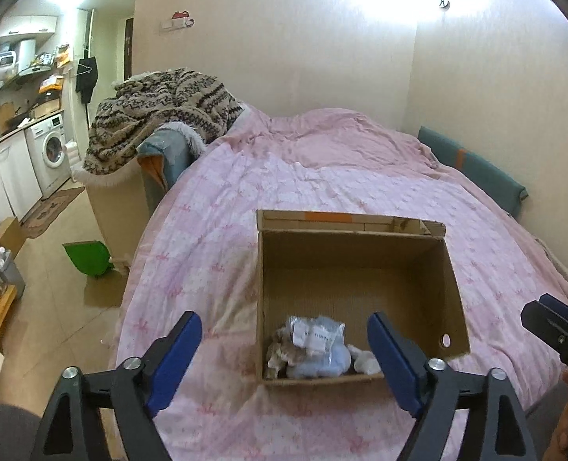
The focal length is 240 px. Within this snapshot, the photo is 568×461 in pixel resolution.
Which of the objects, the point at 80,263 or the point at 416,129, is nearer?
the point at 80,263

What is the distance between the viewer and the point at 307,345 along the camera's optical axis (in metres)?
0.27

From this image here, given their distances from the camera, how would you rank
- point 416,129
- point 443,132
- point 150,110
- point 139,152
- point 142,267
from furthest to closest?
point 416,129 → point 443,132 → point 150,110 → point 139,152 → point 142,267

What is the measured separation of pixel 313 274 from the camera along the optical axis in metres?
0.39

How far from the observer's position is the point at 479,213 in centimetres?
76.8

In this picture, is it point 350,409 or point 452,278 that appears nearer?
point 350,409

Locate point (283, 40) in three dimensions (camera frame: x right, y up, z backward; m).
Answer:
(-0.002, 1.340, -1.313)

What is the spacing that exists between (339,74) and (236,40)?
2.547 ft

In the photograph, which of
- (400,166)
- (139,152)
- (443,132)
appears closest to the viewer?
(139,152)

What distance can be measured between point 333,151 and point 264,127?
49.2 cm

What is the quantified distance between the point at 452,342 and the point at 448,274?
0.10 meters

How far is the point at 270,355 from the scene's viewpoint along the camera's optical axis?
0.30 m

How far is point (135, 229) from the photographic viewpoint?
0.79 meters

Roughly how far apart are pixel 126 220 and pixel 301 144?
0.94 m

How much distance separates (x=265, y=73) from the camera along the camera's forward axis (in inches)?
56.79

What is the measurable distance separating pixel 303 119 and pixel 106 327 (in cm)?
158.8

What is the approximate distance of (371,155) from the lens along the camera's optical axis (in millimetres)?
1215

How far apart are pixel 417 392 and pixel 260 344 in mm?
199

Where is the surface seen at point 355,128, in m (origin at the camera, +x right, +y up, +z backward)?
(0.453, 0.661, -1.419)

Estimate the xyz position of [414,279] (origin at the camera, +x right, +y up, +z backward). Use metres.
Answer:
(0.239, -0.086, -0.393)

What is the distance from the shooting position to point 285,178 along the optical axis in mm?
830

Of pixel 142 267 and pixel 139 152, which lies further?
pixel 139 152

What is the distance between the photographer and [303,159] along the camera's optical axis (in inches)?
41.58
